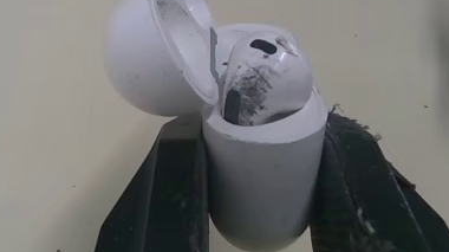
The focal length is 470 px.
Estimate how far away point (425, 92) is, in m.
0.246
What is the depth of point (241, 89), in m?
0.072
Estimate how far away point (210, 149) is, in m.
0.073
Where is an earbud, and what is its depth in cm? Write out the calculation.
Location: (268, 83)
Opposite edges: (225, 79), (312, 79)
Apparent span = 312 - 225 = 87 px
Actual span ~ 1.4 cm
Distance = focal length * actual span / apparent span = 470 * 1.4 / 87 = 7.6 cm
